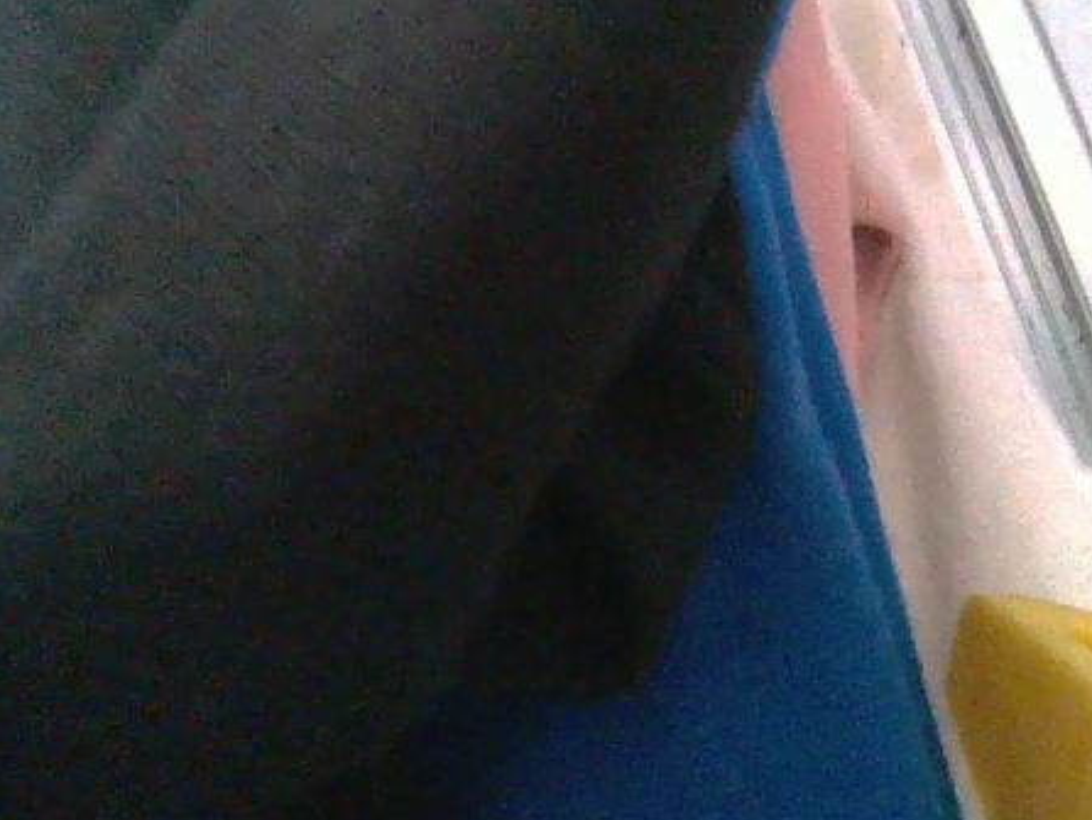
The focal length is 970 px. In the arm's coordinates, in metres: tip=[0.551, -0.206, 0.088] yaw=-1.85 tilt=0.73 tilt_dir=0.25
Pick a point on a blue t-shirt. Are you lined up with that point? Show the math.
Blue t-shirt: pixel (784, 667)
Spot straight below the gripper: (533, 646)
Error right in the image ~ 0.023 m
Error up in the image ~ -0.001 m
Image right, in the arm's axes = (cos(yaw), sin(yaw)) = (cos(-1.85), sin(-1.85)) = (-0.276, -0.961)
Image up, in the arm's axes = (-sin(yaw), cos(yaw)) = (0.961, -0.276)
Move = error right * image right + error up * image up = 0.023 * (-0.276, -0.961) + (-0.001) * (0.961, -0.276) = (-0.007, -0.022) m
Target = tip + move = (0.551, -0.206) + (-0.007, -0.022) = (0.544, -0.228) m
Distance to move = sqrt((-0.007)**2 + (-0.022)**2) = 0.023 m
Lined up (within 0.02 m)? 0.023 >= 0.02, so no
